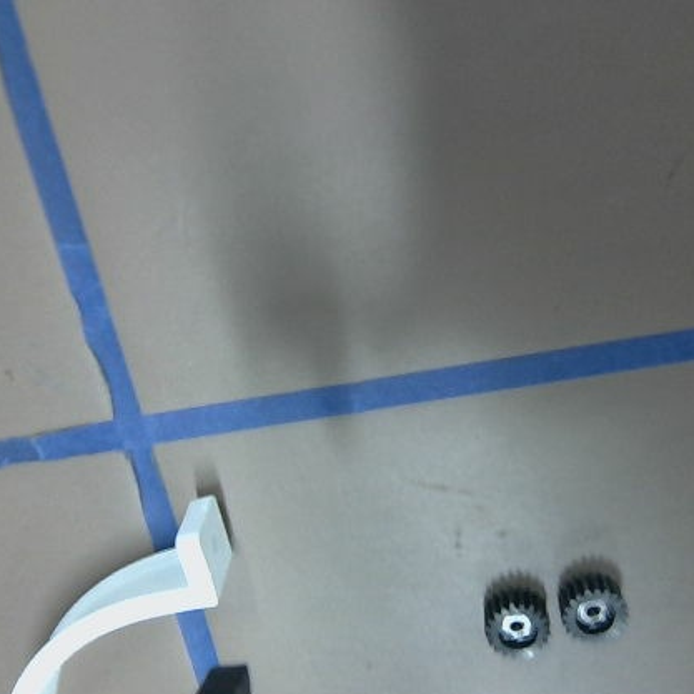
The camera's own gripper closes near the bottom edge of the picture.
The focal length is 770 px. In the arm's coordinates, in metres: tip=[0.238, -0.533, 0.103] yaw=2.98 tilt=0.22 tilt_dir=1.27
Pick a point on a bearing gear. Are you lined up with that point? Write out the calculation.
Bearing gear: pixel (593, 606)
Where the gripper would land: (469, 477)
Offset right in the image ≈ 0.043 m
Offset up in the image ≈ -0.046 m
Image right, in the arm's axes = (cos(yaw), sin(yaw)) = (cos(2.98), sin(2.98)) = (-0.987, 0.161)
Image up, in the arm's axes = (-sin(yaw), cos(yaw)) = (-0.161, -0.987)
Move = offset right × image right + offset up × image up = 0.043 × (-0.987, 0.161) + (-0.046) × (-0.161, -0.987) = (-0.035, 0.052) m
Target = tip + move = (0.238, -0.533) + (-0.035, 0.052) = (0.203, -0.481) m
Distance to move = √((-0.035)² + 0.052²) = 0.063 m
Lined up (within 0.02 m)? 0.063 ≥ 0.02, so no
